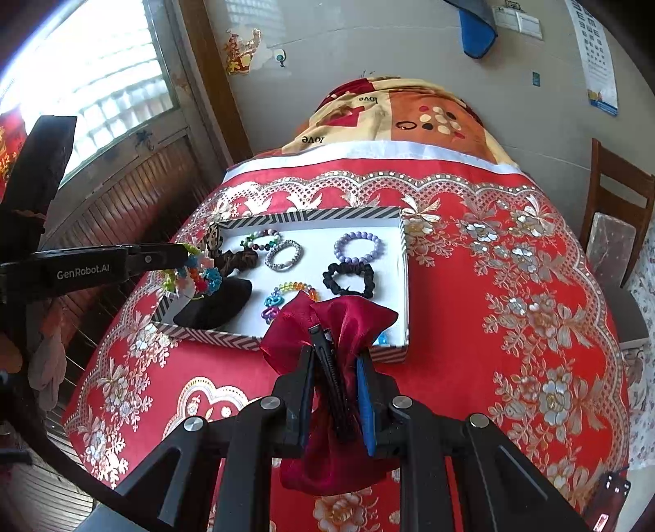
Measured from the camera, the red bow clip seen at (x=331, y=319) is 121 mm away.
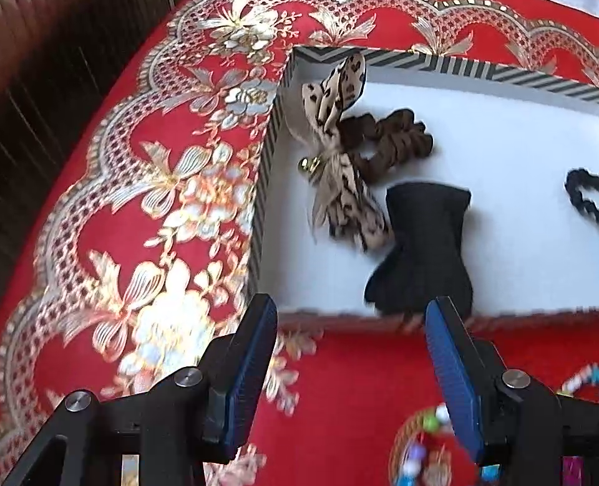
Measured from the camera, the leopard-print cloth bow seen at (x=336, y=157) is 251 mm away.
